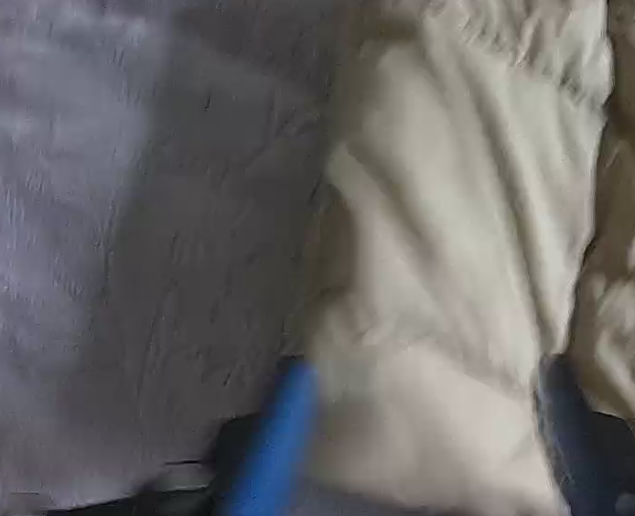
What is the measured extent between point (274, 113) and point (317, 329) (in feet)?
0.392

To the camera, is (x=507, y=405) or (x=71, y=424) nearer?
(x=507, y=405)

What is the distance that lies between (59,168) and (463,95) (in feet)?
0.588

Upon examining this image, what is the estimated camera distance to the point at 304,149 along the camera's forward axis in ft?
0.788

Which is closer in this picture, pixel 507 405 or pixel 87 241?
pixel 507 405

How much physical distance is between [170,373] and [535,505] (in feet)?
0.478

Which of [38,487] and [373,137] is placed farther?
[38,487]

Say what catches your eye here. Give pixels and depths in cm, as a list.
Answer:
- lavender bed [9,37]: 25.4 cm

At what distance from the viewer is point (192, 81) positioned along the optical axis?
0.815 feet

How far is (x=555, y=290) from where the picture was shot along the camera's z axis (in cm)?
19.1

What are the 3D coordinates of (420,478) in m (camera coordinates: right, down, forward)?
(0.030, 0.070, 0.166)

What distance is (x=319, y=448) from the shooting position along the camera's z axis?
0.542ft

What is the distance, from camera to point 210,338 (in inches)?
8.75

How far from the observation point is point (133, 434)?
213 mm

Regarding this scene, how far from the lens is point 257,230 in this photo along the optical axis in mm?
232

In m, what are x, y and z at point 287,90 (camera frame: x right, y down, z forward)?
(-0.015, -0.075, 0.248)

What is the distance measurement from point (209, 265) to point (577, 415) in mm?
168

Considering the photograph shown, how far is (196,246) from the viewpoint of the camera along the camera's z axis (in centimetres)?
23.1
